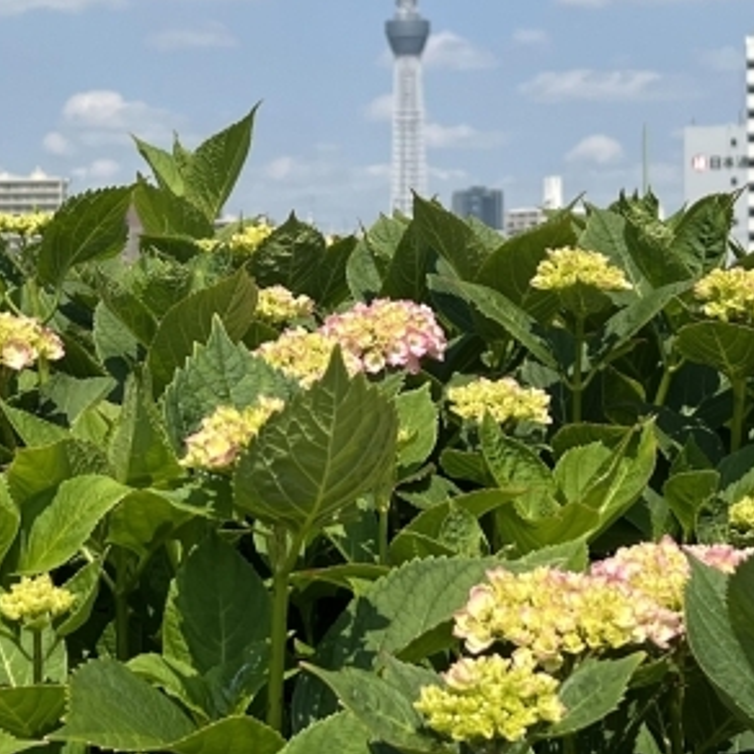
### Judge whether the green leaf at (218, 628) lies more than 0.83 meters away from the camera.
yep

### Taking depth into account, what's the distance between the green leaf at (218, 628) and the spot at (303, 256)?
0.79 meters

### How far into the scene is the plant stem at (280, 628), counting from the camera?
1.55 meters

